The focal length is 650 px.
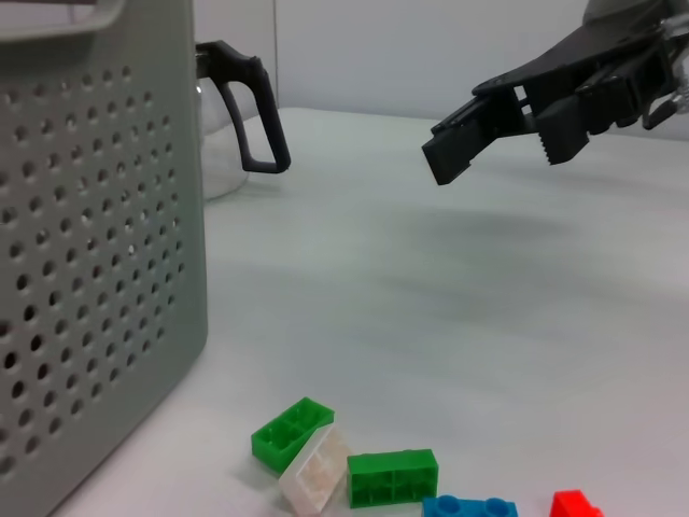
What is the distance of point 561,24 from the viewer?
0.77m

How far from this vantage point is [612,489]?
9.59 inches

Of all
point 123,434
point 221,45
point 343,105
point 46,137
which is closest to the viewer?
point 46,137

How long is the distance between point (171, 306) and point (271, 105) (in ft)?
0.93

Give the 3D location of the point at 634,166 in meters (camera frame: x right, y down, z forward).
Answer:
(0.287, -0.093, 0.640)

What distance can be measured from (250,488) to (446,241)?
0.858 ft

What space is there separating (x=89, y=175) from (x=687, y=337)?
0.986 ft

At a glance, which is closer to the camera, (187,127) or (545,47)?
(187,127)

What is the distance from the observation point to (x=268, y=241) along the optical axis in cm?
45.6

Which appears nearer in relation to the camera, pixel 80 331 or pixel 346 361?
pixel 80 331

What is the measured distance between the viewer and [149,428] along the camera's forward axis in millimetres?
272

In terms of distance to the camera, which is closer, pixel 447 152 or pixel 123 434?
pixel 123 434

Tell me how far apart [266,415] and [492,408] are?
0.10 meters

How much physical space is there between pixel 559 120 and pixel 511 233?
227 millimetres

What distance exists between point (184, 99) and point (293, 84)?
67.5 centimetres

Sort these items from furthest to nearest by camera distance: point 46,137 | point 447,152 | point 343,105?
point 343,105 > point 447,152 > point 46,137

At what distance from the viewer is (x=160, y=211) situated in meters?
0.26

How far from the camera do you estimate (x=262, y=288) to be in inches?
15.40

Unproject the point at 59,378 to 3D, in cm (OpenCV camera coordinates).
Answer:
(-8.9, 3.7, 21.1)

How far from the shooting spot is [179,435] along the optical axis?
0.880ft

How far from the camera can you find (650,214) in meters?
0.52

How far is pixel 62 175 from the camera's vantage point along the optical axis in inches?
7.89

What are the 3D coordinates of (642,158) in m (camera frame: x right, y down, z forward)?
(0.306, -0.105, 0.666)
